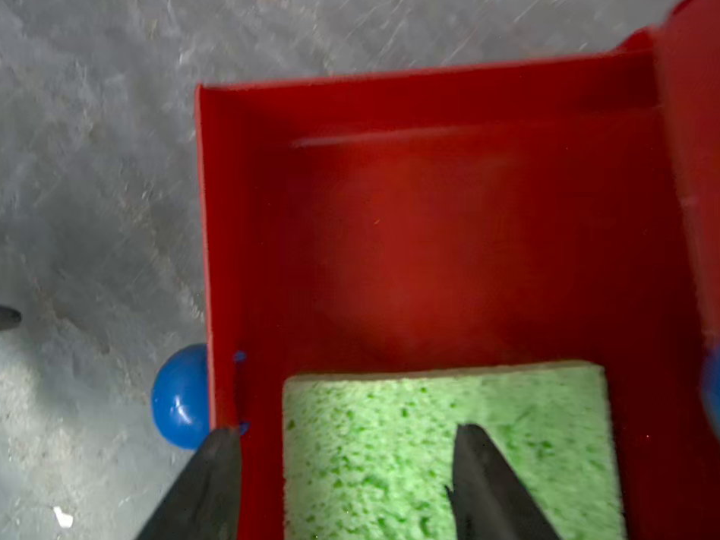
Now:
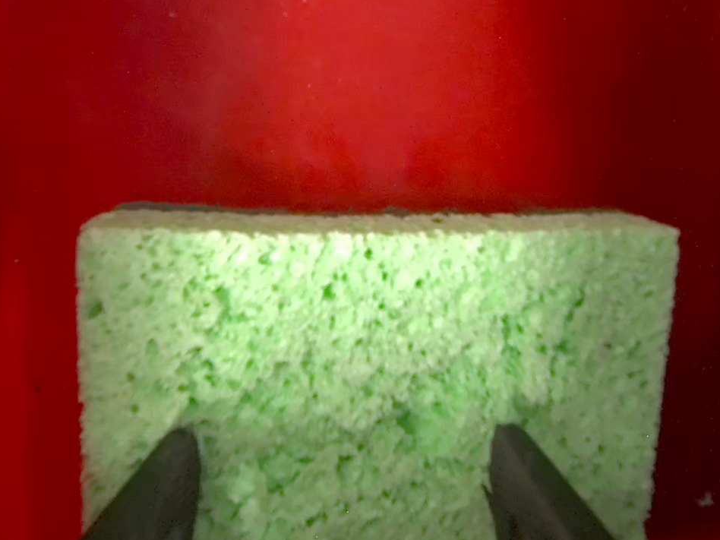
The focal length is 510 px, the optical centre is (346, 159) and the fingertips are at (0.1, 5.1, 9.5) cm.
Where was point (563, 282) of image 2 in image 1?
[536, 402]
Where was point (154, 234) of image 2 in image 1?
[317, 383]
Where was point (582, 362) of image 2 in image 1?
[559, 453]
